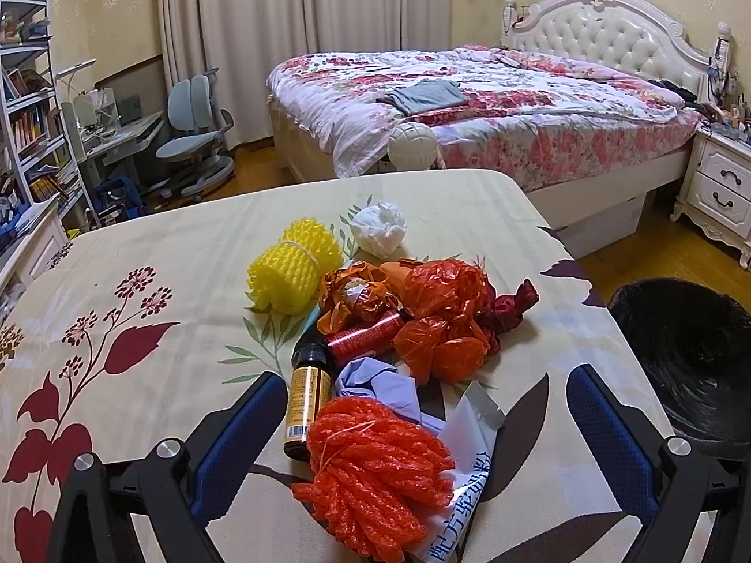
If a torch held at the camera lights two identical objects, which ends up lit more strongly, the white wad near x=380, y=228 or the lilac wad near x=380, y=383?
=> the lilac wad
Starting above the white printed pouch, does the gripper need to move left in the image to reach the brown bottle near x=306, y=401?
=> yes
Does moving the brown bottle near x=306, y=401 rightward, as the camera sees it, eat into the gap between it and the white printed pouch?
=> yes
If you ran a tape measure from the lens to each object, which of the white printed pouch or the white wad near x=380, y=228 would give the smaller reading?
=> the white printed pouch
